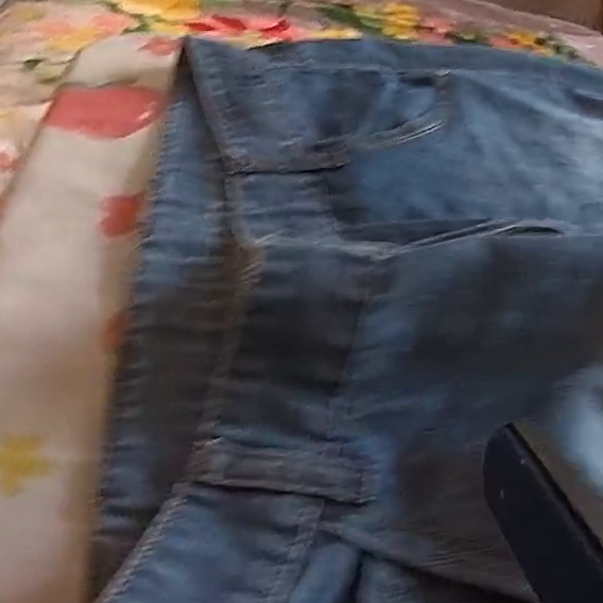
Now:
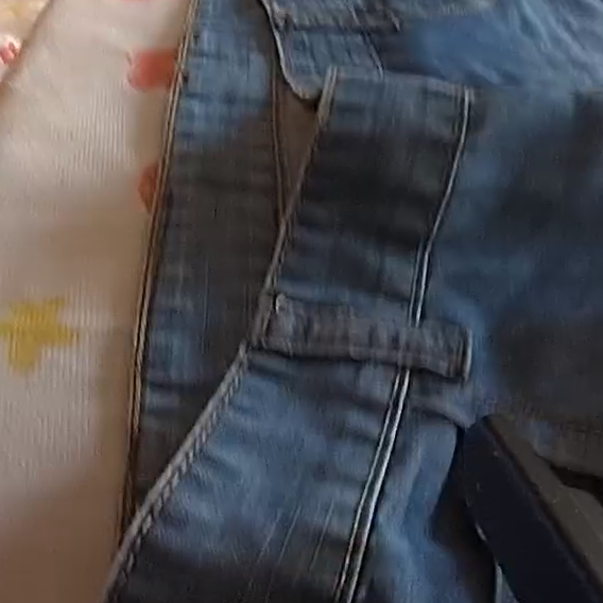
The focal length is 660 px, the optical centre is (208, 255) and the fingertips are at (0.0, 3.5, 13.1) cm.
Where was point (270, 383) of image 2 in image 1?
[199, 510]
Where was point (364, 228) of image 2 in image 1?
[287, 378]
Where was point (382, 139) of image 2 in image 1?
[303, 302]
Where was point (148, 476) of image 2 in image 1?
[100, 582]
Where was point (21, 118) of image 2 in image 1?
[7, 266]
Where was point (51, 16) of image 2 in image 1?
[33, 157]
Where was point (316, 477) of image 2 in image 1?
[229, 587]
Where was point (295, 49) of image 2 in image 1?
[246, 194]
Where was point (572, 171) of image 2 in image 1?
[482, 313]
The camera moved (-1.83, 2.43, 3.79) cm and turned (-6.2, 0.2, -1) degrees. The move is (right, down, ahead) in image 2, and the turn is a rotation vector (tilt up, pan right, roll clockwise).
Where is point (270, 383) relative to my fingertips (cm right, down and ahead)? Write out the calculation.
In image 1: (199, 510)
Lens distortion: large, but it has little effect on this depth
Without the rotation = (199, 510) rotated by (6.2, -0.2, 1) degrees = (193, 431)
Shift in x = 193 − 270 = -77 px
Pixels from centre = 193 − 208 = -15 px
Depth = (focal length × move right − pixels from centre × move ahead) / shift = (660 × (-1.83) − (-15) × 3.79) / (-77) = (-1207.8 − (-56.85)) / (-77) = -1150.95 / (-77) = 14.9 cm
Right of the camera = (x − centre x) × depth / focal length = (270 − 208) × 14.9 / 660 = 1.4 cm
Down from the camera = (y − centre y) × depth / focal length = (383 − 255) × 14.9 / 660 = 2.9 cm
Offset = (right, down, depth) − fingertips = (1.4, 2.9, 14.9) − (0.0, 3.5, 13.1) = (1.4, -0.6, 1.8) cm
Is that point where the fingertips would close? no
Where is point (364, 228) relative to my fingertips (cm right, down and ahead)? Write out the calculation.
In image 1: (287, 378)
Lens distortion: small
Without the rotation = (287, 378) rotated by (6.2, -0.2, 1) degrees = (282, 307)
Shift in x = 282 − 364 = -82 px
Pixels from centre = 282 − 208 = 74 px
Depth = (focal length × move right − pixels from centre × move ahead) / shift = (660 × (-1.83) − 74 × 3.79) / (-82) = (-1207.8 − 280.46) / (-82) = -1488.26 / (-82) = 18.1 cm
Right of the camera = (x − centre x) × depth / focal length = (364 − 208) × 18.1 / 660 = 4.3 cm
Down from the camera = (y − centre y) × depth / focal length = (228 − 255) × 18.1 / 660 = -0.7 cm
Offset = (right, down, depth) − fingertips = (4.3, -0.7, 18.1) − (0.0, 3.5, 13.1) = (4.3, -4.2, 5.0) cm
Is that point where the fingertips would close? no
